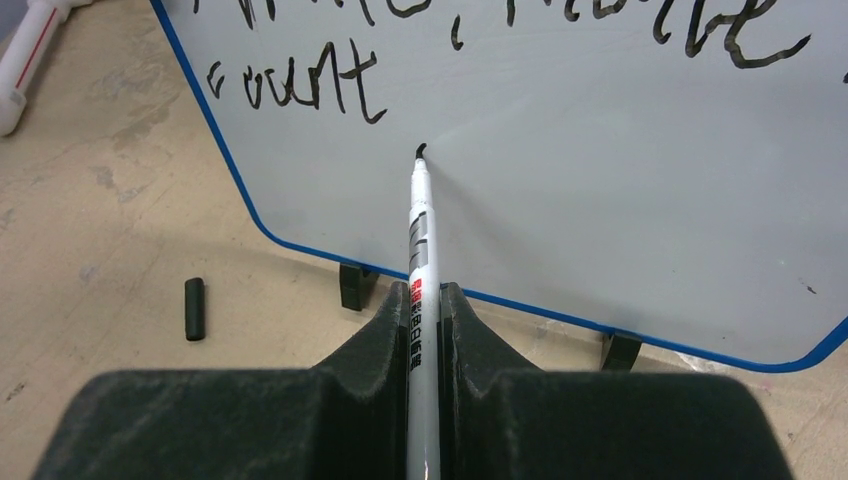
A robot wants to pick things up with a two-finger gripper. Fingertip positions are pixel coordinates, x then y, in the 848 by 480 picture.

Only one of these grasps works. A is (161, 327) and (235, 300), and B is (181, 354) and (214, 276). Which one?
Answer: A

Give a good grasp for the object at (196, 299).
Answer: [[176, 317], [220, 303]]

